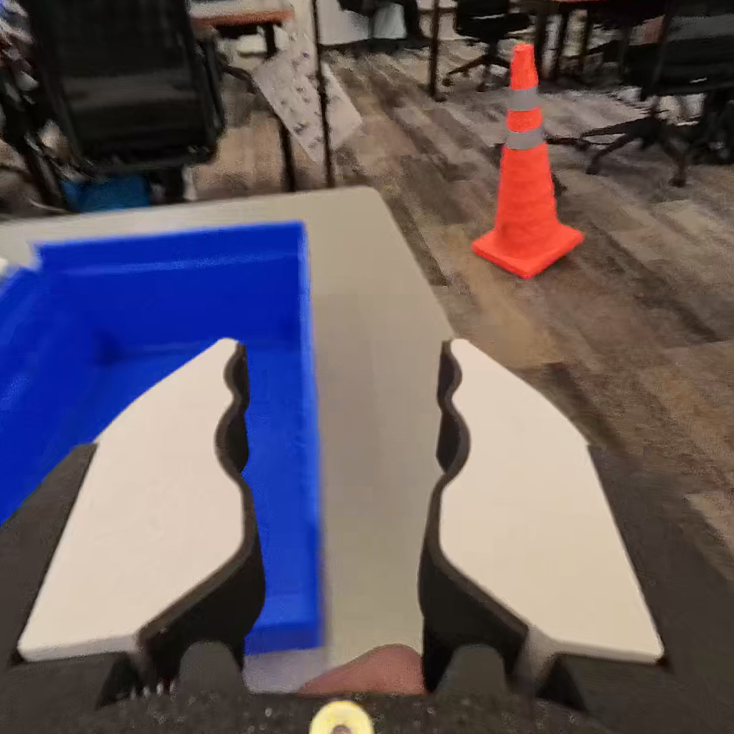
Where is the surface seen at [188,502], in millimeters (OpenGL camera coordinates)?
(-28, -21, -78)

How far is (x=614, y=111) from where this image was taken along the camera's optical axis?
355.7 centimetres

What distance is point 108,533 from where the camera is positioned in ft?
0.24

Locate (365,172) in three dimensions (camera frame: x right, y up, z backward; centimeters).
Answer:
(-1.3, 107.2, -288.6)

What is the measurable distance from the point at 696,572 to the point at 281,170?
3.14 m

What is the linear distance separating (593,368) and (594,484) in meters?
1.55

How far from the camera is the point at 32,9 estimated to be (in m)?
1.46

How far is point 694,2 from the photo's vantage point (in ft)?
7.17

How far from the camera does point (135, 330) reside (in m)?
0.43

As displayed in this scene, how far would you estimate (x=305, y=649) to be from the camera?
9.88 inches

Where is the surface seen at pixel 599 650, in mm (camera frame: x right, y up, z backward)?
(27, -34, -61)

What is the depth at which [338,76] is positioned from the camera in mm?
4942

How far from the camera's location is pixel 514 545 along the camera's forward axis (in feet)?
0.24

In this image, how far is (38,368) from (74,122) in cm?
169.7

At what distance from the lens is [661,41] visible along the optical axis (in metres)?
2.27
